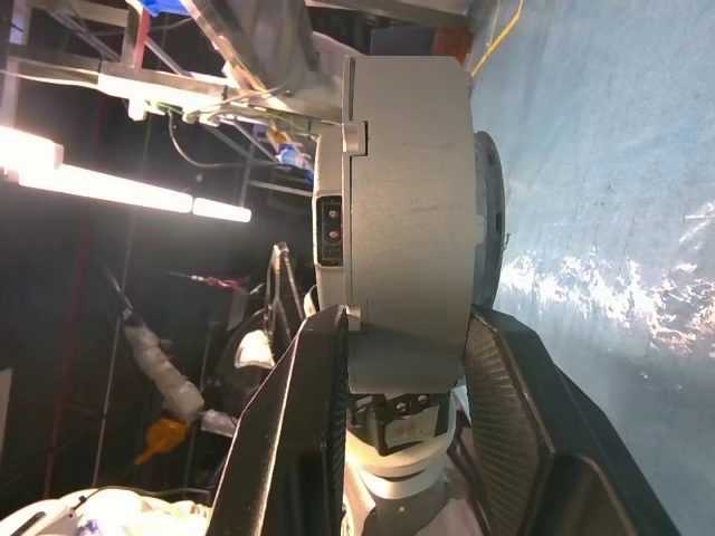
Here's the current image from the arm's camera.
From where the picture was taken, the housing at pixel (408, 212) is about 9.0 cm away.
From where the picture was taken, pixel (431, 251) is about 9.0 cm away.
From where the picture was taken, pixel (323, 429) is about 6.3 cm away.
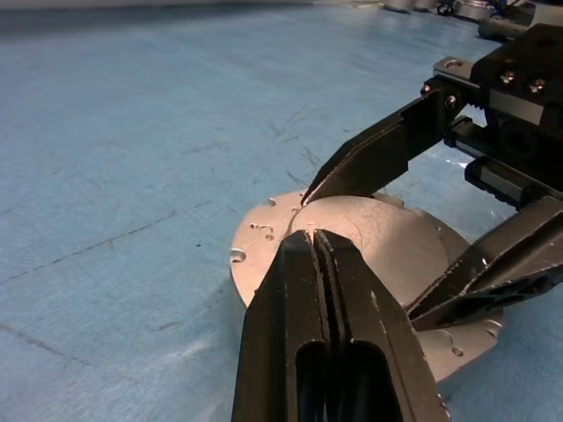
From where the picture was taken, the motor housing at pixel (264, 255) is about 13.1 cm away.
From where the picture was taken, pixel (121, 281) is about 14.4 cm away.
From where the picture was taken, pixel (126, 247) is about 15.8 cm away.
